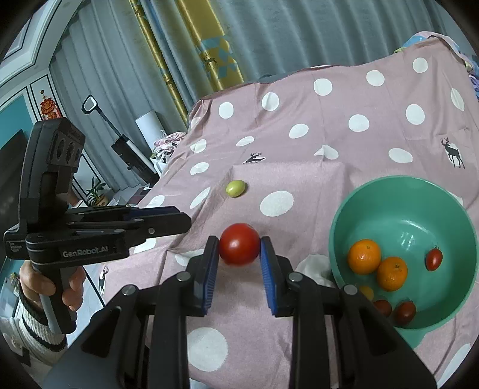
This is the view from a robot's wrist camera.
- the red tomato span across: 0.026 m.
